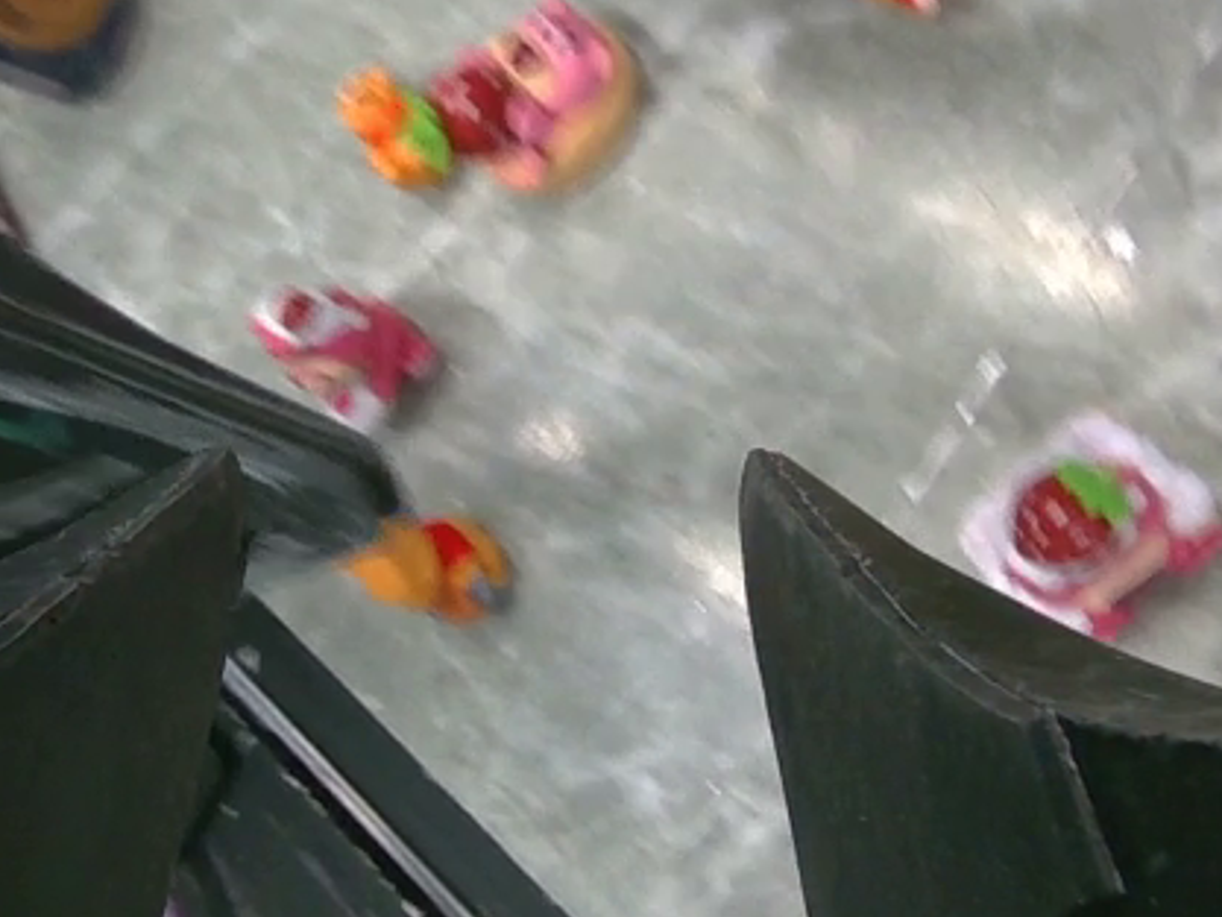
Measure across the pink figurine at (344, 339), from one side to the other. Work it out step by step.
Actual size ≈ 4.0 cm
Edge pixels: (300, 384), (383, 301)
Size in pixels = sqrt((383 - 300)^2 + (384 - 301)^2) = 117 px
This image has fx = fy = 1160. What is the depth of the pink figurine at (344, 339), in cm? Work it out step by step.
Depth = focal length * actual size / size in pixels = 1160 * 4.0 / 117 = 39.7 cm
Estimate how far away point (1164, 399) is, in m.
0.291
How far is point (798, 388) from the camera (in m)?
0.340
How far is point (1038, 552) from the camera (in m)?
0.243
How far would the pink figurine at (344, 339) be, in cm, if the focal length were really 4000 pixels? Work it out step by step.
Depth = focal length * actual size / size in pixels = 4000 * 4.0 / 117 = 136.8 cm
